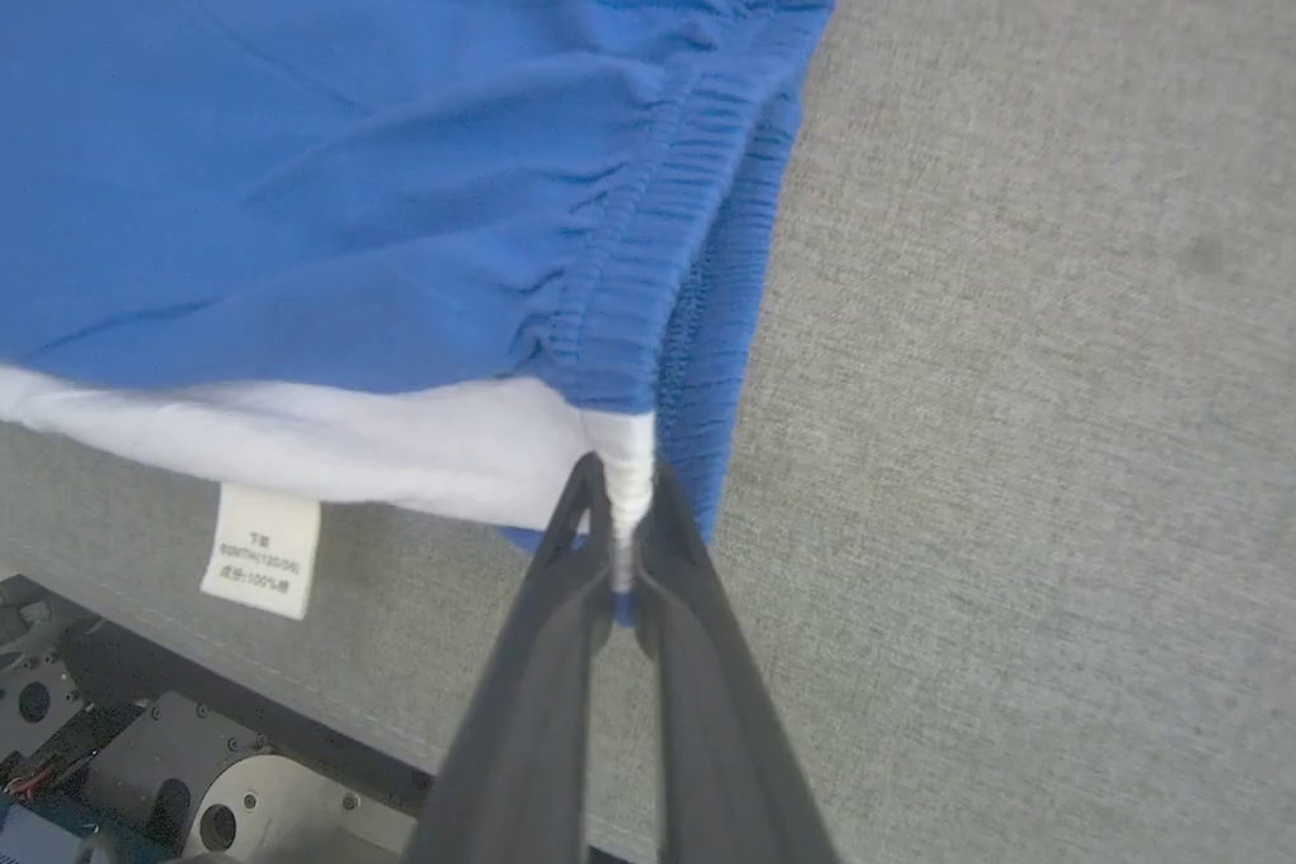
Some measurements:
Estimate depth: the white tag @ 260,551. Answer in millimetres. Looks like 129 millimetres.
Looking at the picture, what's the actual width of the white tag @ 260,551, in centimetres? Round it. Just about 2 centimetres.
